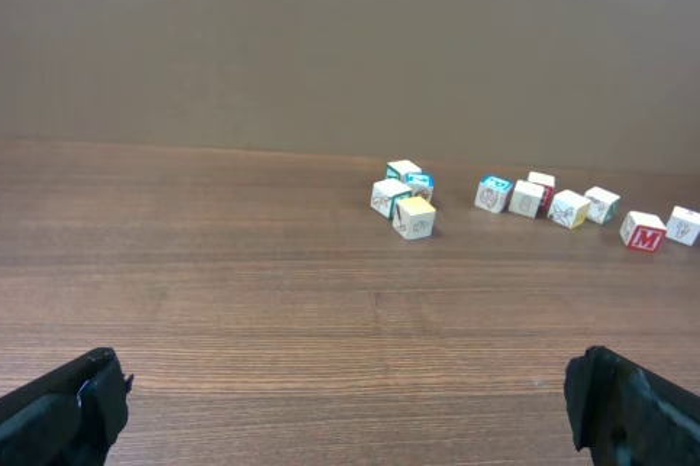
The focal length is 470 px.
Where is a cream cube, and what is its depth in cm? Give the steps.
Pixel: (415, 213)
Edge pixels: (414, 197), (414, 239)
Size in the image = 239 − 197 = 42 px
True size ≈ 4.3 cm
Distance = focal length × true size ÷ size in the image = 470 × 4.3 ÷ 42 = 48.1 cm
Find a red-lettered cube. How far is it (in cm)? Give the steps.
Pixel: (644, 229)
Edge pixels: (638, 250), (647, 213)
Size in the image = √((647 − 638)² + (250 − 213)²) = 38 px
True size ≈ 4.0 cm
Distance = focal length × true size ÷ size in the image = 470 × 4.0 ÷ 38 = 49.5 cm
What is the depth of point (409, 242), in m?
0.467
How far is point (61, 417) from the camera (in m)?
0.076
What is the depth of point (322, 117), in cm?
61.5
